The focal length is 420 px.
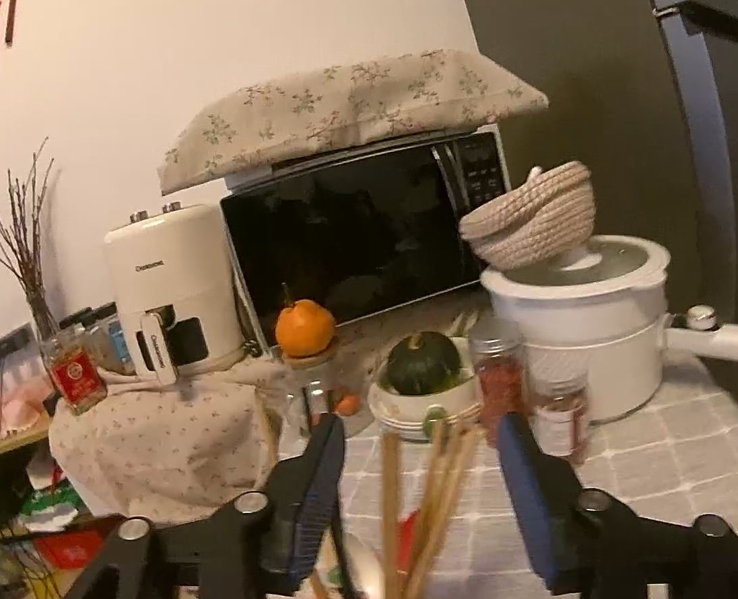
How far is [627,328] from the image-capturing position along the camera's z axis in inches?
14.49

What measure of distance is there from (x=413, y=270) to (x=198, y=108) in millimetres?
622

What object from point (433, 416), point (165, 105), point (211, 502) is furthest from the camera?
point (165, 105)

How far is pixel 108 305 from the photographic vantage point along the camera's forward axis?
72.5 cm

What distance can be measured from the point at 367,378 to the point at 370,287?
5.56 inches

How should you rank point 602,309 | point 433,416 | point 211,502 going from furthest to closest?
point 211,502 > point 433,416 > point 602,309

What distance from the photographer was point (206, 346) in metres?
0.667

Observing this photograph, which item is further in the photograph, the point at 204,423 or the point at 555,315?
the point at 204,423

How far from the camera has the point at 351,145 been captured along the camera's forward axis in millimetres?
579

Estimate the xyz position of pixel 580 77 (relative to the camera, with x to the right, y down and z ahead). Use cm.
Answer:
(35.8, -40.3, 58.9)

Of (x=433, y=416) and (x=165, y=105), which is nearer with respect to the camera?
(x=433, y=416)

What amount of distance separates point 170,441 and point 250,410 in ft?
0.518

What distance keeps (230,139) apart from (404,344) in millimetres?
368

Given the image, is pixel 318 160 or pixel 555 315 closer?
pixel 555 315

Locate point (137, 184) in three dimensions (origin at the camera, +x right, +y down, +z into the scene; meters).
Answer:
(-0.533, -0.261, 0.816)

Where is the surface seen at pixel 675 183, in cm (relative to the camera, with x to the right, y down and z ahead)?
(44.2, -17.9, 47.0)

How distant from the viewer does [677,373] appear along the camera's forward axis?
0.441m

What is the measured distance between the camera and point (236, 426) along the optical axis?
0.630m

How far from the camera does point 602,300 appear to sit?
0.362 metres

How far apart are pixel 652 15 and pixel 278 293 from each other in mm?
695

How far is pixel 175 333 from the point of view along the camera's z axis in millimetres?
642

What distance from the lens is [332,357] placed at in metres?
0.555

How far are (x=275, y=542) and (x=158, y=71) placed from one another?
102.4 cm
